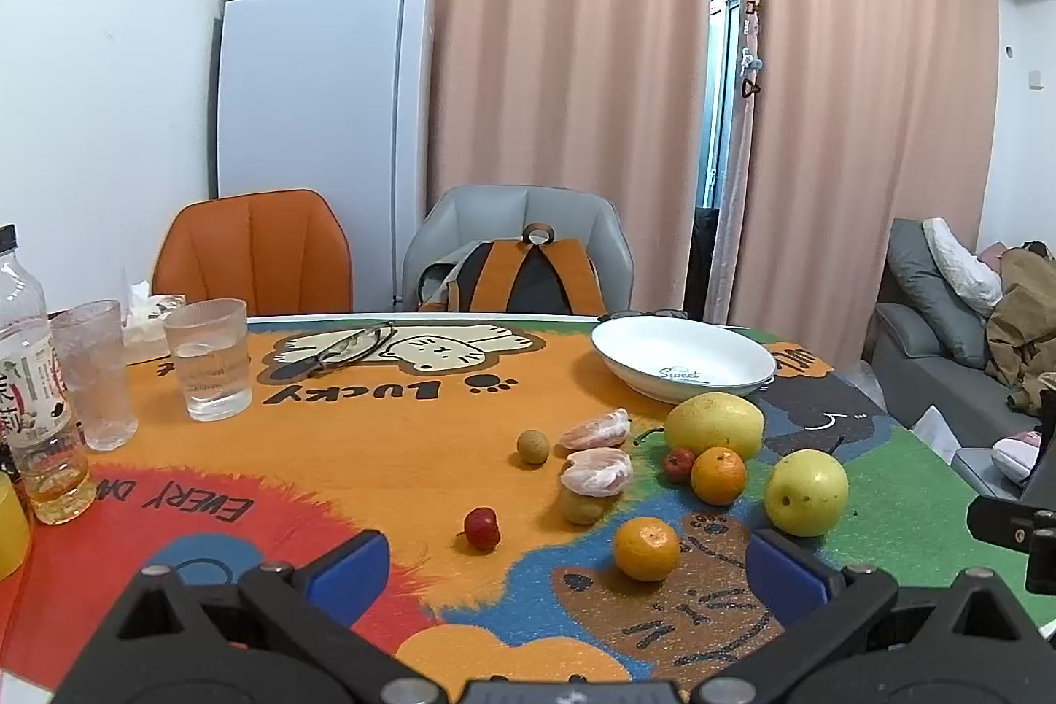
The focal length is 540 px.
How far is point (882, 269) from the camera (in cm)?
197.2
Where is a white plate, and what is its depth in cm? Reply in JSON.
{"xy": [674, 361], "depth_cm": 61.7}
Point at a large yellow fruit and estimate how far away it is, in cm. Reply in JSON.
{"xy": [715, 420], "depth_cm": 40.1}
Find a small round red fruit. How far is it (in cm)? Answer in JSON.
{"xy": [480, 525], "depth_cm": 31.8}
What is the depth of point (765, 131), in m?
1.62
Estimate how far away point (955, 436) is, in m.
1.54
